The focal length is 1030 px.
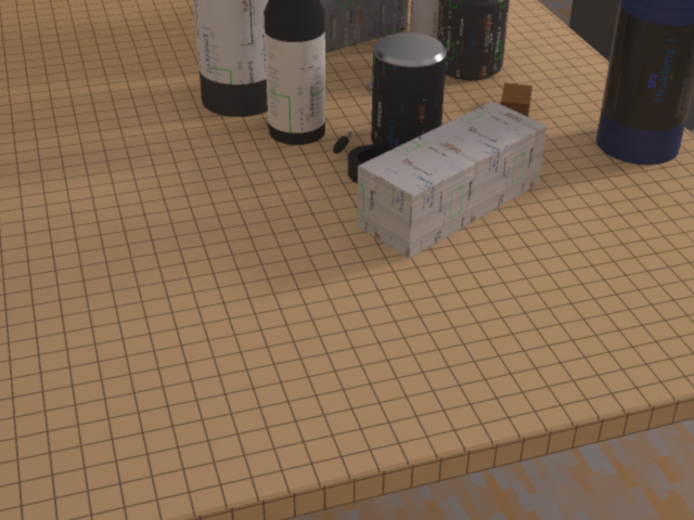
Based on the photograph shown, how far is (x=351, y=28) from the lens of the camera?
127.7cm

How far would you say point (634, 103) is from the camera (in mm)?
1030

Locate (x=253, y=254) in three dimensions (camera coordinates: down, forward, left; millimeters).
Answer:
(-5, 934, 85)

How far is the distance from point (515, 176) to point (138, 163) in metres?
0.382

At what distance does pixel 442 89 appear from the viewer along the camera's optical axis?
1048mm

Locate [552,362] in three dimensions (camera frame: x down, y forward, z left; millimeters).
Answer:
(82, 819, -164)

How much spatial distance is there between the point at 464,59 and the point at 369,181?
0.336 meters

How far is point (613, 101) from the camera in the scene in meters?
1.049

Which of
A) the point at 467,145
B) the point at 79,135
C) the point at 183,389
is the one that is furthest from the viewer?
the point at 79,135

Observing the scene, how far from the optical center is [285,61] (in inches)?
40.73

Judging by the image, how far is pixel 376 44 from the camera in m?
1.036

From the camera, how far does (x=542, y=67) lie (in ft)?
4.092

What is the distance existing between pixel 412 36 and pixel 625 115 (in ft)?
0.758

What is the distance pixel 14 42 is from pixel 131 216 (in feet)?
1.420

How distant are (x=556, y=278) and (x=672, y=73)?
25.9 cm

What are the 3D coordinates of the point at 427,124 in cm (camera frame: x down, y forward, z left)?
(-13.9, 105.1, -8.2)

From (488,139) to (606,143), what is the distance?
0.581ft

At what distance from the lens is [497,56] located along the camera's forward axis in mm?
1205

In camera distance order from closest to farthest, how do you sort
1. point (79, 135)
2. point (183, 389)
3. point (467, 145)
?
point (183, 389), point (467, 145), point (79, 135)

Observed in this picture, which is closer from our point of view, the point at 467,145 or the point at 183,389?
the point at 183,389

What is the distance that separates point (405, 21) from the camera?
4.338ft

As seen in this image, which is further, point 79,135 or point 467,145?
point 79,135
